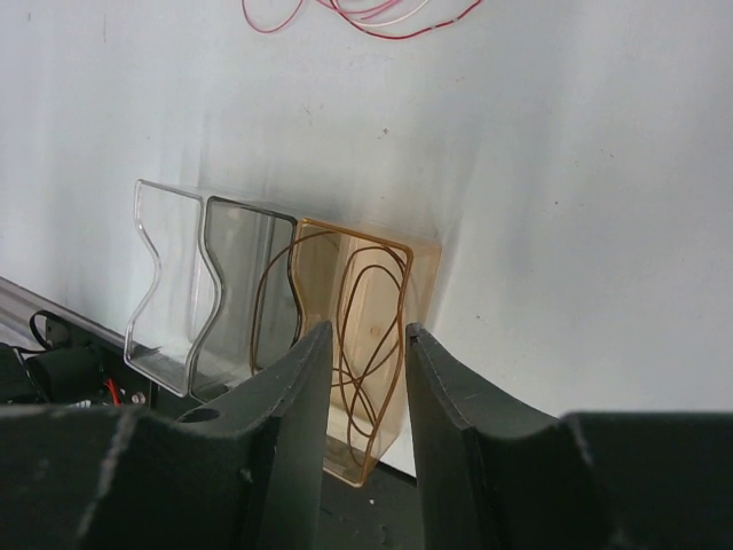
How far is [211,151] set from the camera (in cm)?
39.9

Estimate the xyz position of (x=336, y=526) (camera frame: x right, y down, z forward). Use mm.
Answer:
(-30, 212, 380)

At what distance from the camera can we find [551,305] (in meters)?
0.28

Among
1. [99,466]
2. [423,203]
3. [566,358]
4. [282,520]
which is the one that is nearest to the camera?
[99,466]

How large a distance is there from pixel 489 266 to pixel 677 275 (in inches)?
4.15

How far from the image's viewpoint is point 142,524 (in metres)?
0.03

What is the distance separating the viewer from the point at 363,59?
320 mm

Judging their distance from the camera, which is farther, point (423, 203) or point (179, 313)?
point (179, 313)

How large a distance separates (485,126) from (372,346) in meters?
0.18

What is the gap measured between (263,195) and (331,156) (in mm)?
73

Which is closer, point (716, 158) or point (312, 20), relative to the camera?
point (716, 158)

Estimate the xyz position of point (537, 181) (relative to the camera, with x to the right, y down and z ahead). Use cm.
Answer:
(10.3, -6.0, 27.7)

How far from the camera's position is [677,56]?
23.7 cm

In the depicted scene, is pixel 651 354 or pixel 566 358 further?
pixel 566 358

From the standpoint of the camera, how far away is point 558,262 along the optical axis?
0.28 metres

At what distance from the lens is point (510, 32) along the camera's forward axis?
0.897ft

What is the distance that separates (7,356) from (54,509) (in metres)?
0.51

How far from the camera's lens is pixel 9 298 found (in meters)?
0.60

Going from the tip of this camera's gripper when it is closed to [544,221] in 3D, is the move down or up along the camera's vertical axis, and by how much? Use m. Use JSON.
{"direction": "up", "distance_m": 0.052}

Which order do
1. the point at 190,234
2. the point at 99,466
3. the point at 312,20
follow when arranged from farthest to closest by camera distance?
the point at 190,234 → the point at 312,20 → the point at 99,466

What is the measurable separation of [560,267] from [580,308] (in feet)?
0.09

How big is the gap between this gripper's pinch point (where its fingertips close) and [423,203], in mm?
181

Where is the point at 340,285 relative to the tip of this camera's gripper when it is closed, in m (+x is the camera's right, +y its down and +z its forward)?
(-0.023, -0.011, 0.201)

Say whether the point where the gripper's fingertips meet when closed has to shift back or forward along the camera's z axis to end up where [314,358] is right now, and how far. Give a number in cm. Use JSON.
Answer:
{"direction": "back", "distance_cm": 4.2}

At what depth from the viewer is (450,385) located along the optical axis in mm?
89

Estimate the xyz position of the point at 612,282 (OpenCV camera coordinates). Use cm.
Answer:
(14.3, 0.3, 26.5)

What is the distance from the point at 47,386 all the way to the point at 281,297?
264mm
